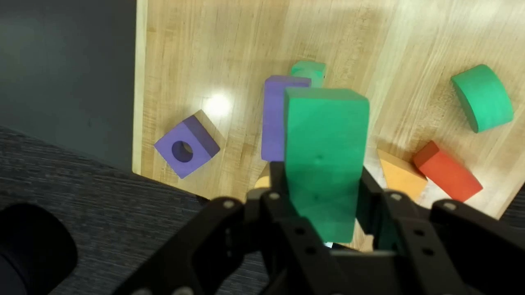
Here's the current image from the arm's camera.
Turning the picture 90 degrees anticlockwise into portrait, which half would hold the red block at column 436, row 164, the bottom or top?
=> top
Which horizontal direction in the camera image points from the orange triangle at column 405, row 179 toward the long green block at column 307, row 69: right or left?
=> left
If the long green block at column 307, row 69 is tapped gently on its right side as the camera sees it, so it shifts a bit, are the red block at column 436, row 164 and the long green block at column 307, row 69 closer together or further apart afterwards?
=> further apart
